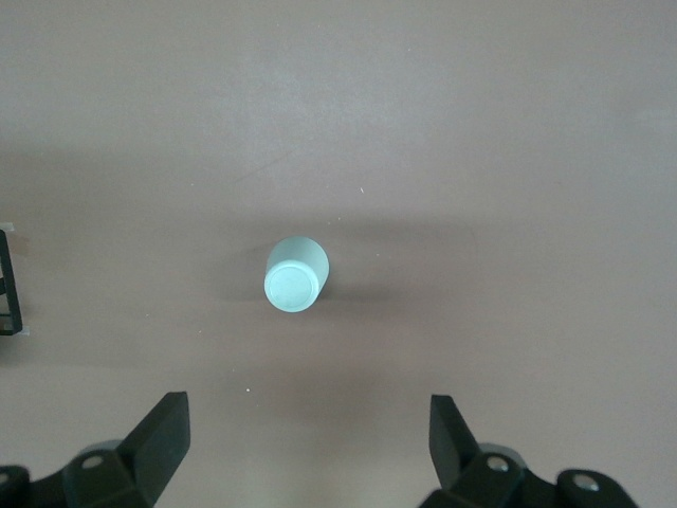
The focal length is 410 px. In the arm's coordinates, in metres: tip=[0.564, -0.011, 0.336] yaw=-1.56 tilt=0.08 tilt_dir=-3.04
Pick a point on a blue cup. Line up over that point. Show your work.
Blue cup: at (297, 270)
Where the gripper would land: (327, 249)
Offset right in the image: about -0.029 m
Offset up in the image: about -0.005 m
Image right, in the arm's axes = (cos(yaw), sin(yaw)) = (cos(-1.56), sin(-1.56)) = (0.011, -1.000)
Image up, in the arm's axes = (-sin(yaw), cos(yaw)) = (1.000, 0.011)
Move = offset right * image right + offset up * image up = -0.029 * (0.011, -1.000) + (-0.005) * (1.000, 0.011) = (-0.005, 0.029) m
New position = tip + move = (0.564, -0.011) + (-0.005, 0.029) = (0.559, 0.018) m
Distance to move = sqrt((-0.005)^2 + 0.029^2) = 0.029 m
Already lined up (within 0.02 m)? 0.029 >= 0.02, so no
